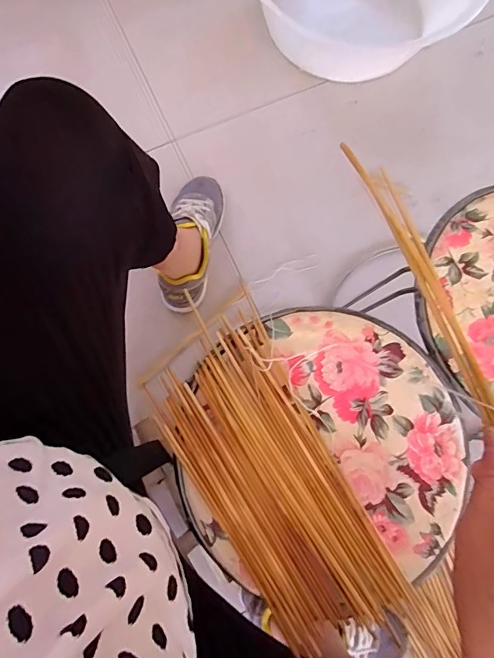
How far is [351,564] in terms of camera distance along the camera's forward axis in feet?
1.321

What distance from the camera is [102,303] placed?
1.414ft

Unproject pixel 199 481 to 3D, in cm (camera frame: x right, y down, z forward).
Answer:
(-4.7, 14.5, 41.4)

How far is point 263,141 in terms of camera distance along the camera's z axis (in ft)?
2.648

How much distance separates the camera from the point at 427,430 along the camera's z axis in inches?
17.05

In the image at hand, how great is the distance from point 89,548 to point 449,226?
458 mm

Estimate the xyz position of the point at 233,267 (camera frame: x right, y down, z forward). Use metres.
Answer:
(-0.028, -0.116, 0.776)

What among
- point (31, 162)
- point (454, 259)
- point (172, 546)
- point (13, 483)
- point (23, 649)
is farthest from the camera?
point (454, 259)

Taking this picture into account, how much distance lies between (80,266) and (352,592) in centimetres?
39.5

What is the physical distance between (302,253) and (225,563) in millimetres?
529

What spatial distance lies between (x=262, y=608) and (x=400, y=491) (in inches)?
12.83

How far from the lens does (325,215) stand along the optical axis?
2.583ft

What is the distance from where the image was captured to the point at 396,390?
0.437 m

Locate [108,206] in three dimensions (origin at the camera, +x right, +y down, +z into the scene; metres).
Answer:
(-0.132, -0.117, 0.384)

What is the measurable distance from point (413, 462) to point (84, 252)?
14.99 inches

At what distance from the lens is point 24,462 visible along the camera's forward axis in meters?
0.315

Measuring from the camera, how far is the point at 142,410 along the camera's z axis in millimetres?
717

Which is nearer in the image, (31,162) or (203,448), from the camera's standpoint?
(31,162)

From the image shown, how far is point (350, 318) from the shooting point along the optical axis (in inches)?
17.67

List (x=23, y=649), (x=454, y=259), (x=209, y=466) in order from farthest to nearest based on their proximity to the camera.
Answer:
1. (x=454, y=259)
2. (x=209, y=466)
3. (x=23, y=649)

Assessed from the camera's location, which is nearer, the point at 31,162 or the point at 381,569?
the point at 31,162

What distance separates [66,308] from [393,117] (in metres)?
0.760

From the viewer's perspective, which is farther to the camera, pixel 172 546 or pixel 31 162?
pixel 172 546
